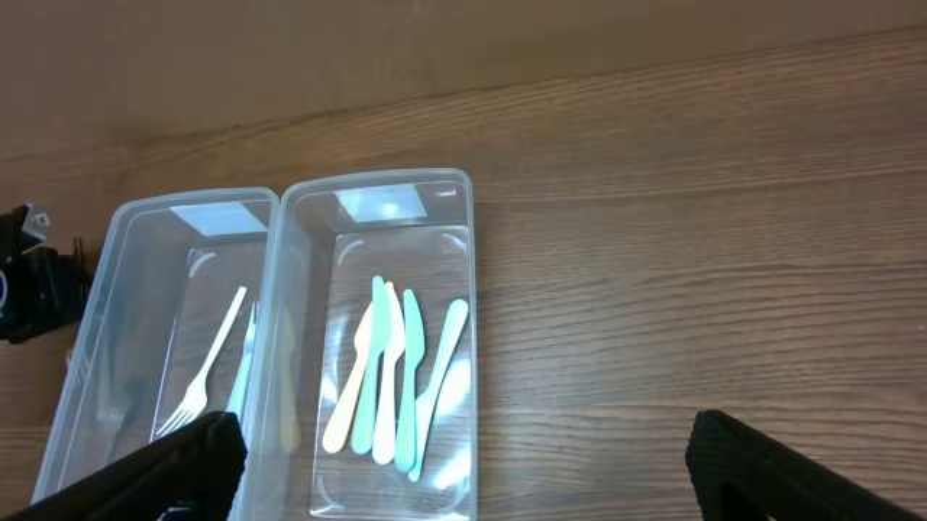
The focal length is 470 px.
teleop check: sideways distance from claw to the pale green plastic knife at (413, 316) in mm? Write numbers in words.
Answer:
left: forty-nine millimetres
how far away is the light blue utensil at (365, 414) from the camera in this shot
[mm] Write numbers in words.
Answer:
four hundred fifty-five millimetres
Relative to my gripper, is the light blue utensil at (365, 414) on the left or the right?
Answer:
left
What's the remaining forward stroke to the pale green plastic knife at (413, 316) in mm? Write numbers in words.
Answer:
three hundred thirty-nine millimetres
